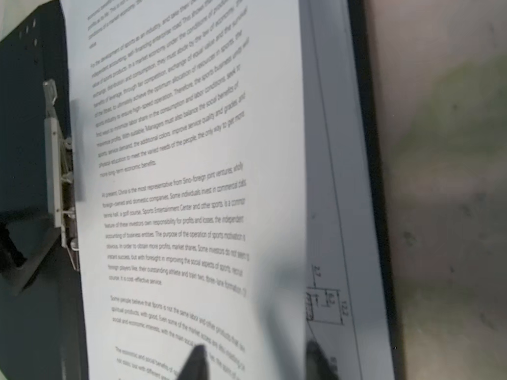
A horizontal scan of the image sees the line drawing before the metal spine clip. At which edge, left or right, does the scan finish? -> left
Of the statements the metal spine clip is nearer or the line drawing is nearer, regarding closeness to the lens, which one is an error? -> the metal spine clip is nearer
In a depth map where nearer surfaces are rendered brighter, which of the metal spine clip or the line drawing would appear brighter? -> the line drawing
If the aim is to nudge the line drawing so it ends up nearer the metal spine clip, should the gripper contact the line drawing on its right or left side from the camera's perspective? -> right
